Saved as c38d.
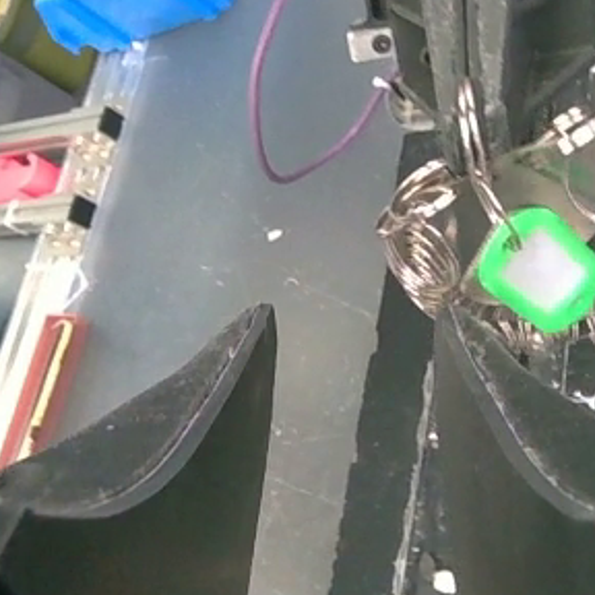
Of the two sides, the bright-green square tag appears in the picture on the right.
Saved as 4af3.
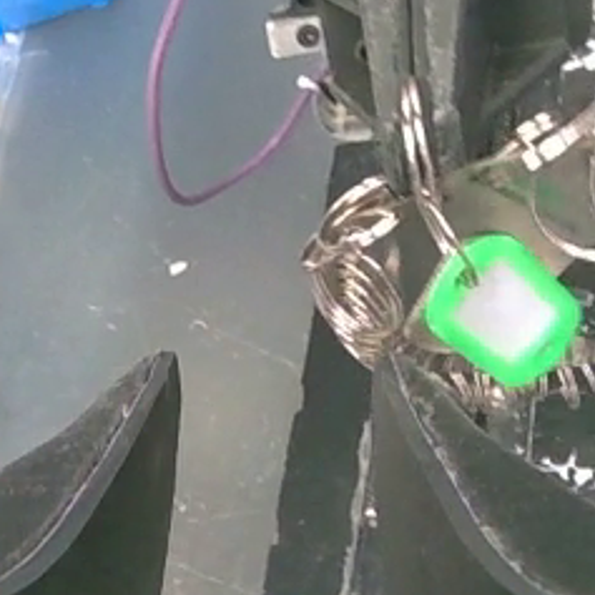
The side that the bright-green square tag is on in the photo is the right.
